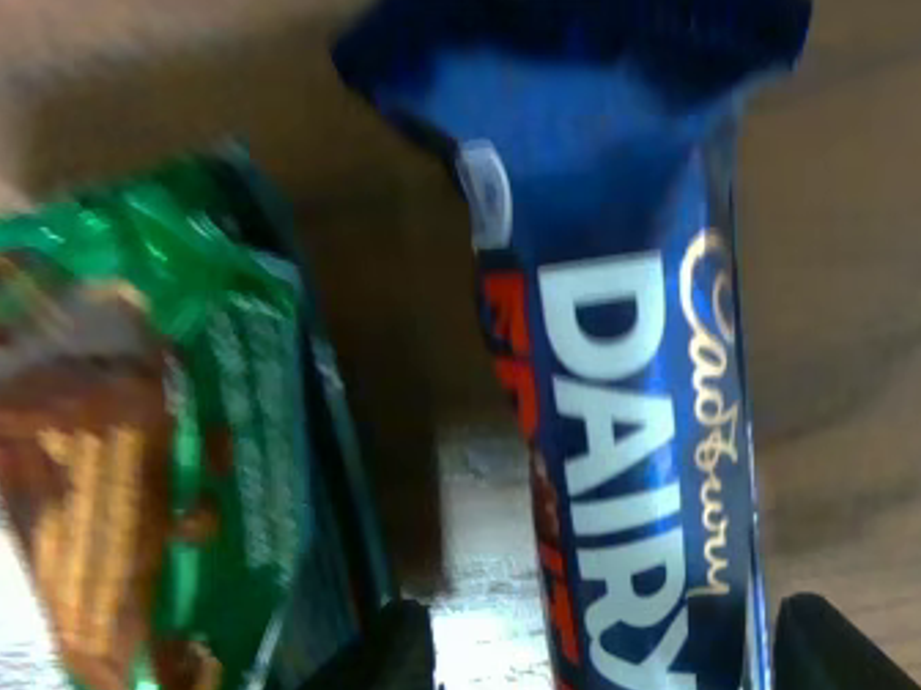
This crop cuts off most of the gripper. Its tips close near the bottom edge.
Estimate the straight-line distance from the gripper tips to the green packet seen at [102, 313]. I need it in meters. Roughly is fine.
Roughly 0.06 m
